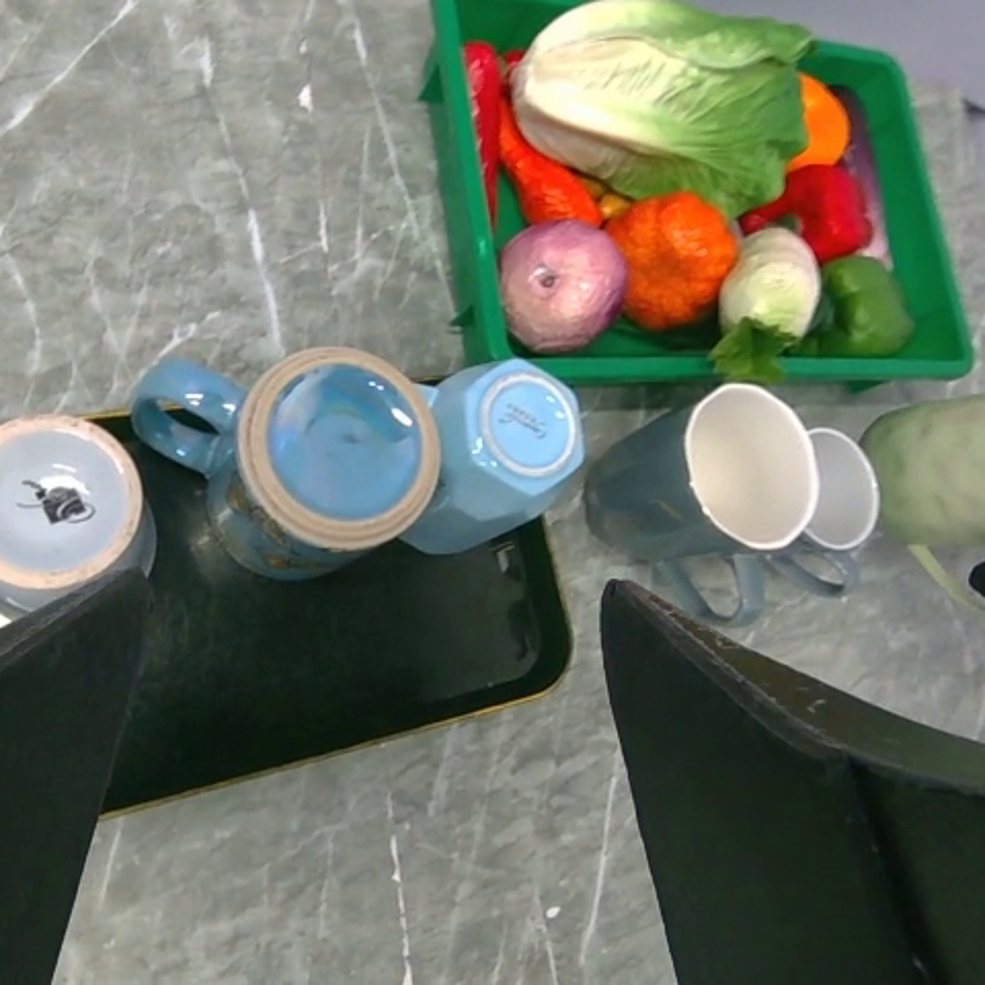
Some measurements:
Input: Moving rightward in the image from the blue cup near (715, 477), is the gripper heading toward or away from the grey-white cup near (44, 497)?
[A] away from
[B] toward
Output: [A]
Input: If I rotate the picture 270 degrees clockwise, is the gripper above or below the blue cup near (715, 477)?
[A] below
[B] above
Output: [A]
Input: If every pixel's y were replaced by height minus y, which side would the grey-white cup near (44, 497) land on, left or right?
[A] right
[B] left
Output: [B]
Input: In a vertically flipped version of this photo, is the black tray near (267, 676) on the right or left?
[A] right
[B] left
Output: [B]
